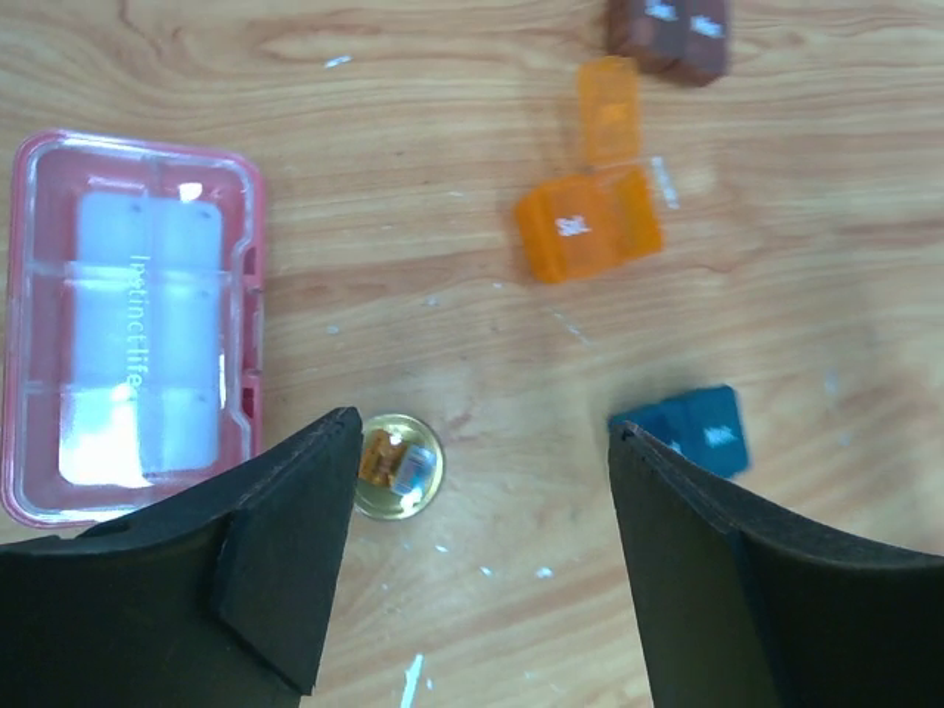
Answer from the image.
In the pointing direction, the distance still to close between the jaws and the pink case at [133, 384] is 2.4cm.
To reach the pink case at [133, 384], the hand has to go left.
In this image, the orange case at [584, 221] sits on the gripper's right.
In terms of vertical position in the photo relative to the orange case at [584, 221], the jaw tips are further down.
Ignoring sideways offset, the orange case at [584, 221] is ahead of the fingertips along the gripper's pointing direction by 10.7cm.
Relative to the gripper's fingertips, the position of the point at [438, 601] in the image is lower.
